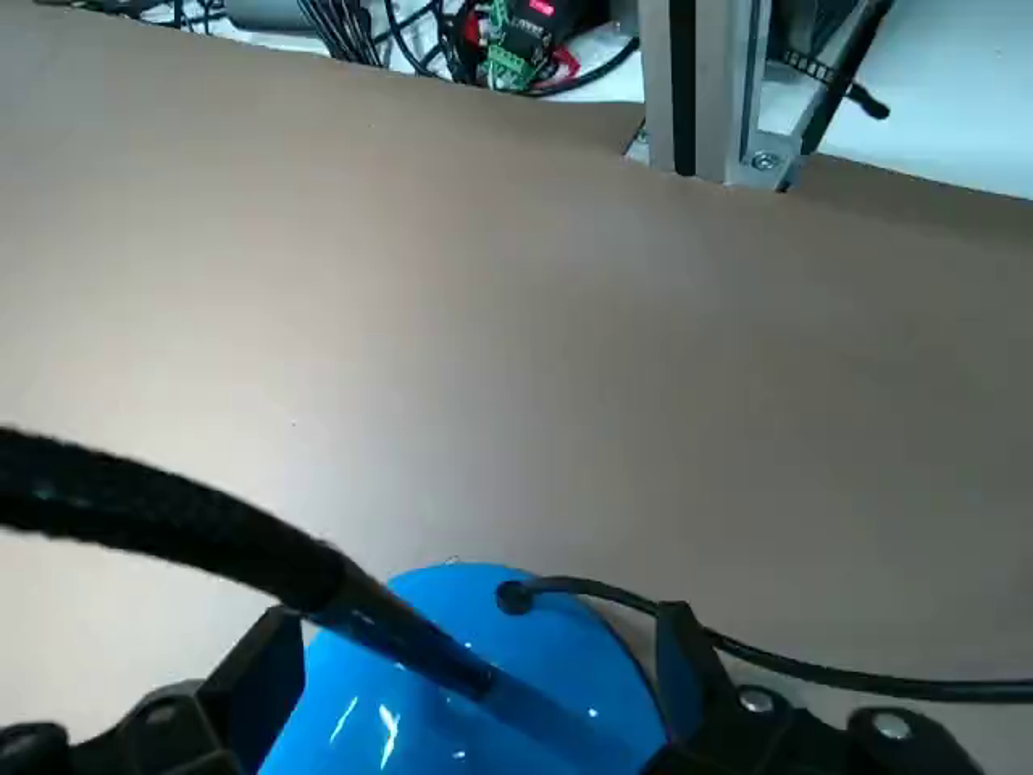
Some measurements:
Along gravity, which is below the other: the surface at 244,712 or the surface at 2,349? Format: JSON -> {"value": "surface at 2,349"}
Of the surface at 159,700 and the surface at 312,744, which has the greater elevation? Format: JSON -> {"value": "surface at 159,700"}
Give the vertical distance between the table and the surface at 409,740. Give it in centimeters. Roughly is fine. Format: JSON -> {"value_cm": 2}
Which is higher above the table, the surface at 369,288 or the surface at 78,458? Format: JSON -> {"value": "surface at 78,458"}
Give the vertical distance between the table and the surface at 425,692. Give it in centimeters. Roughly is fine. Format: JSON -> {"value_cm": 2}
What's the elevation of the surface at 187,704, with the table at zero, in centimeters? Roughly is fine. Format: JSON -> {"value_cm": 14}
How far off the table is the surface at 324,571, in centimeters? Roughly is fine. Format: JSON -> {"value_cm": 15}
